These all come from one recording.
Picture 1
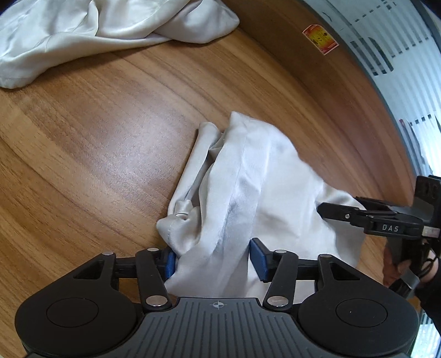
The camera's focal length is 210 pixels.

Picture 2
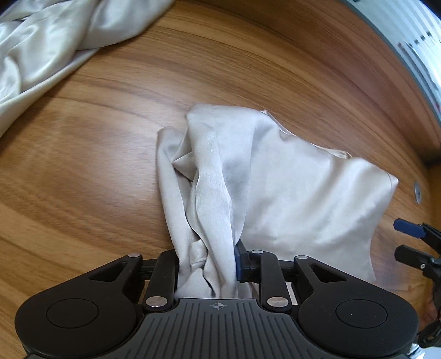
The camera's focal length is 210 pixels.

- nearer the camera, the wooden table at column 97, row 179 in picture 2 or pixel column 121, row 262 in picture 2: pixel column 121, row 262 in picture 2
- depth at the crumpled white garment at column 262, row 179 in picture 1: 15.9 cm
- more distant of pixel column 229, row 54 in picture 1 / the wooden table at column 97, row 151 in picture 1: pixel column 229, row 54 in picture 1
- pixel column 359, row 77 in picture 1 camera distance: 28.6 cm
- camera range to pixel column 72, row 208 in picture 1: 13.1 cm
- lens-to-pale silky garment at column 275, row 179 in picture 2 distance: 16.2 cm
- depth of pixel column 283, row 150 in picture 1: 17.9 cm
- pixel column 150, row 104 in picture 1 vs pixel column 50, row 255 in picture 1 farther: pixel column 150, row 104 in picture 1
